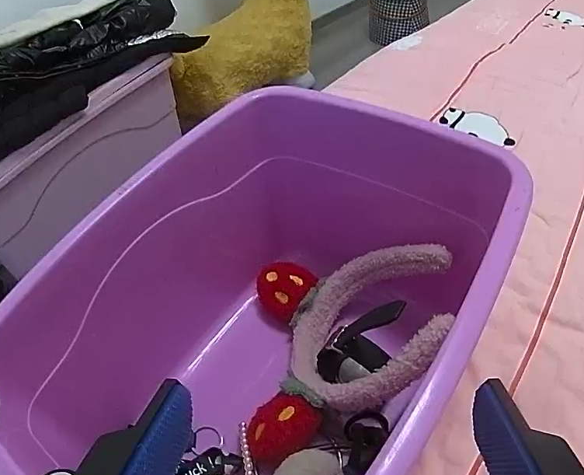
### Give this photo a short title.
Purple bin with fuzzy headband

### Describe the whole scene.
A purple plastic tub holds a fuzzy pink headband with red strawberry-like ends, along with some black items and other small things. To its right is pink fabric with panda pictures on it. Behind it are a fuzzy yellow item and some dark, puffy clothing on top of another purple container.

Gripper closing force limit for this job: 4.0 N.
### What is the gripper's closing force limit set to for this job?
The closing force limit is 4.0 N.

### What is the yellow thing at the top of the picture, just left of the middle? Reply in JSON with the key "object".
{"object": "fuzzy yellow plush item"}

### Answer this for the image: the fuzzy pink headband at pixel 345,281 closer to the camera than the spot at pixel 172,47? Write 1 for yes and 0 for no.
1

